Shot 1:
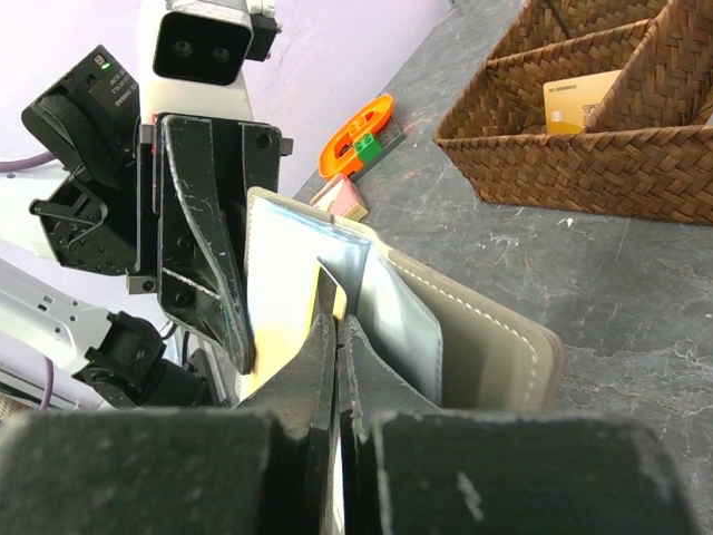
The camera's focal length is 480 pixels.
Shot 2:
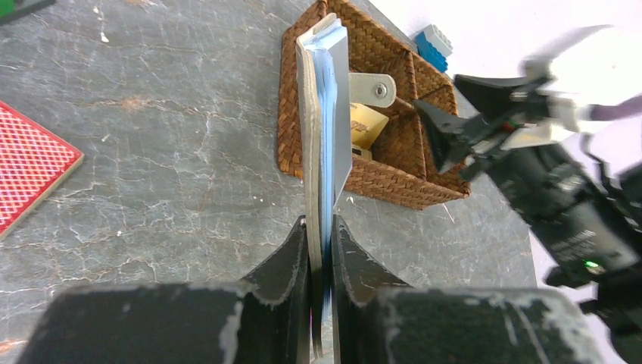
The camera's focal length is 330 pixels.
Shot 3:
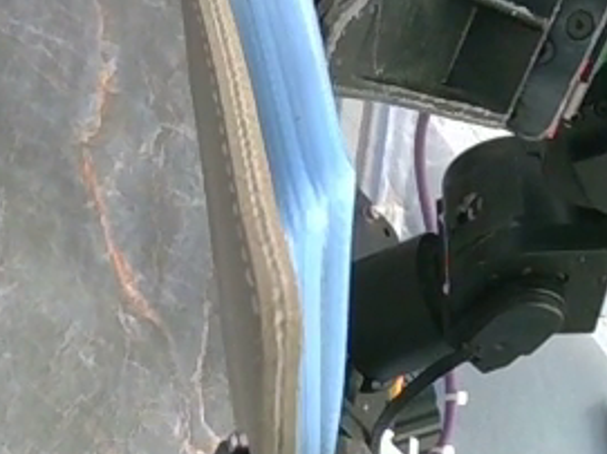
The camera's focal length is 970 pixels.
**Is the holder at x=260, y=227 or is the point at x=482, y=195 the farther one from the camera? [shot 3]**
point at x=482, y=195

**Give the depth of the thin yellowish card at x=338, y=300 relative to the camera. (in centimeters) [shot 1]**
14.5

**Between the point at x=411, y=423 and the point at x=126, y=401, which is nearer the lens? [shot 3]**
point at x=126, y=401

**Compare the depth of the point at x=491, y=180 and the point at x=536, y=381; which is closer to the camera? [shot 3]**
point at x=491, y=180

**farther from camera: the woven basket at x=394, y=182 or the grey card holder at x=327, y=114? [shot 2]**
woven basket

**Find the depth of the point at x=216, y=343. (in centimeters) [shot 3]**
41.6

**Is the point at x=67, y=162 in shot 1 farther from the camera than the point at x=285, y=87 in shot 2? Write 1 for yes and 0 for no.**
0

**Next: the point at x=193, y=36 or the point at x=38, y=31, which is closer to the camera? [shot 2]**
point at x=38, y=31

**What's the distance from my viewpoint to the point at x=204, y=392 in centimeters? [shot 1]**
57.8

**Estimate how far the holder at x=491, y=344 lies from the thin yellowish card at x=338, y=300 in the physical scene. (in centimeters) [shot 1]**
5.2

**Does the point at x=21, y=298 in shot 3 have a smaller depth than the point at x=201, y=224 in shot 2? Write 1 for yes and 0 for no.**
0

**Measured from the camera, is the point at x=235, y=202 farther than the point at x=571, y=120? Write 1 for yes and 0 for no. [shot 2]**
1

